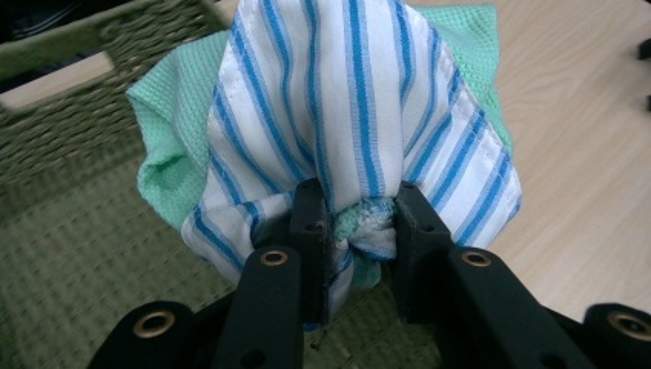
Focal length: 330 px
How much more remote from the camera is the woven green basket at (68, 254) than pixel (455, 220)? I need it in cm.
Approx. 17.0 cm

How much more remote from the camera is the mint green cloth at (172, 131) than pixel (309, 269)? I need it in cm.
Approx. 6.1 cm

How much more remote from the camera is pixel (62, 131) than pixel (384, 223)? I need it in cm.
Approx. 19.9 cm

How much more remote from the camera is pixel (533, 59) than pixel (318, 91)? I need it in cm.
Approx. 31.4 cm

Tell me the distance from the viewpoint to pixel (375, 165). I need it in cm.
Approx. 8.9 cm

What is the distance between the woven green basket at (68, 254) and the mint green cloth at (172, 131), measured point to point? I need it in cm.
Approx. 21.7 cm

